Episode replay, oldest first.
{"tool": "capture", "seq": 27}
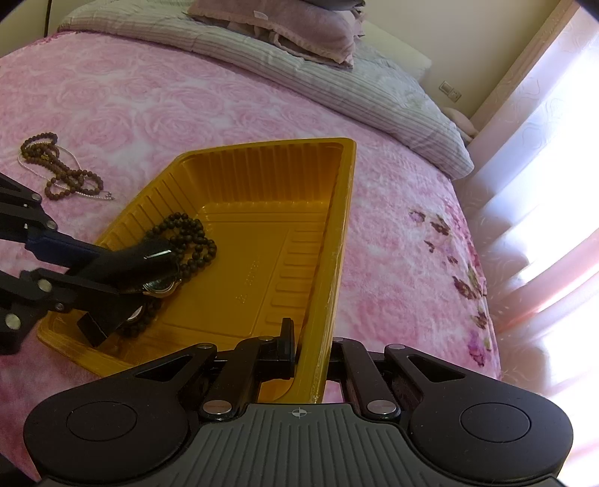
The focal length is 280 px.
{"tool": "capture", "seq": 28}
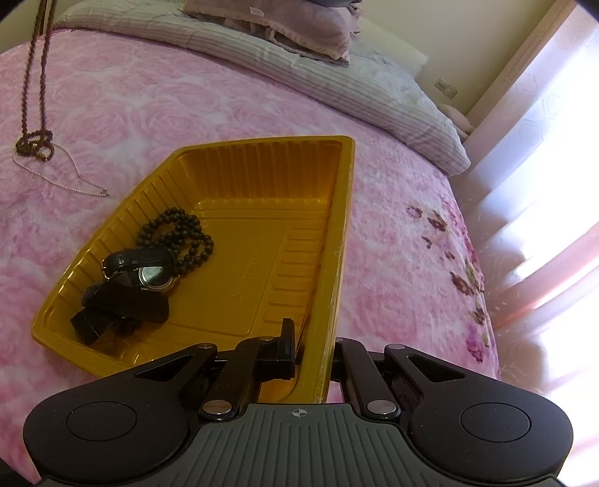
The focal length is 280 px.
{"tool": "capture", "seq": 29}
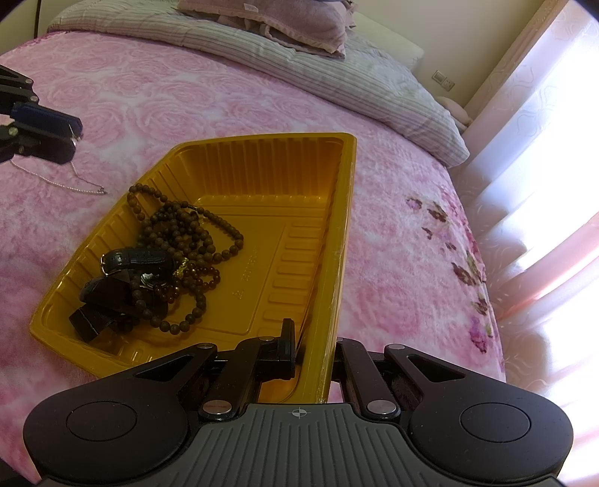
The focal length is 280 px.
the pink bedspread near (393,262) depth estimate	37.4 centimetres
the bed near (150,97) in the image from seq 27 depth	40.4 centimetres
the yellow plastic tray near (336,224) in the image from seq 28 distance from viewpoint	15.1 centimetres
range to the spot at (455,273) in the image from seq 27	44.6 centimetres
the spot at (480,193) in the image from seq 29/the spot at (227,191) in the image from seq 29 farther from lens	the spot at (480,193) in the image from seq 29
